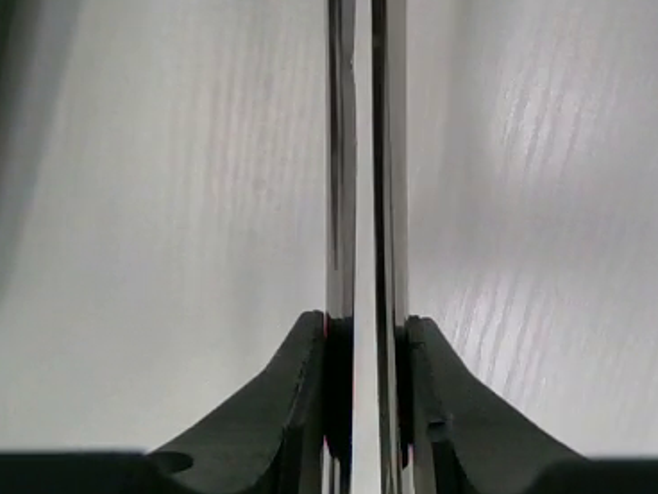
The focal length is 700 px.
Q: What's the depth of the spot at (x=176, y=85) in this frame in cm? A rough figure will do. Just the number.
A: 20
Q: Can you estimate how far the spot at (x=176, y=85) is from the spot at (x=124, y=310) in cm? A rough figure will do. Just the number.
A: 7
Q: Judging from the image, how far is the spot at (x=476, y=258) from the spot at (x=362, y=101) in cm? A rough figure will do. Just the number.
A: 5
